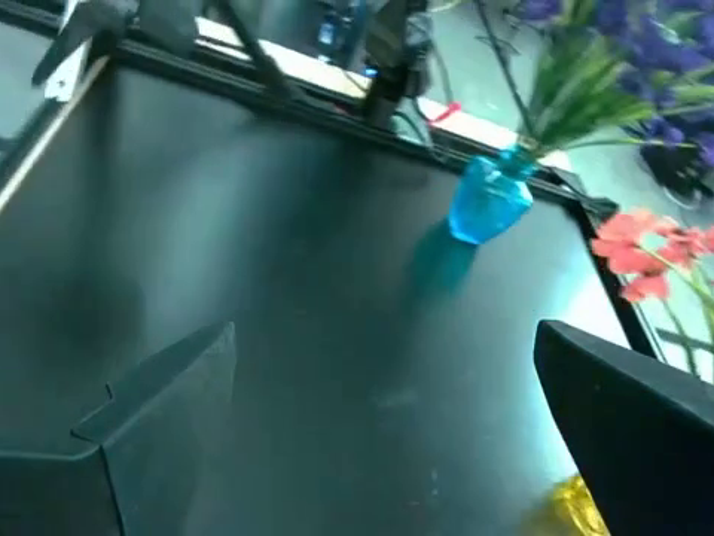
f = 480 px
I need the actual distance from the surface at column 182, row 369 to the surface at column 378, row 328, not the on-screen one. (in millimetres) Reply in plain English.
The direct distance between the surface at column 182, row 369 and the surface at column 378, row 328 works out to 398 millimetres.

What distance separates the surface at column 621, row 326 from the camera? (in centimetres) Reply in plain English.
From the viewpoint of this photo, the surface at column 621, row 326 is 63.3 centimetres away.

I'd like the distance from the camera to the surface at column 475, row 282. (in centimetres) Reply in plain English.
The camera sees the surface at column 475, row 282 at a depth of 57.4 centimetres.

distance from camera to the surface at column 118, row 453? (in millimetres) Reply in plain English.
From the viewpoint of this photo, the surface at column 118, row 453 is 62 millimetres away.

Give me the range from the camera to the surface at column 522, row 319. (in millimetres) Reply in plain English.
From where the picture was taken, the surface at column 522, row 319 is about 564 millimetres away.

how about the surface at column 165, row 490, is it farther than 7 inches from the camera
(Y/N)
N

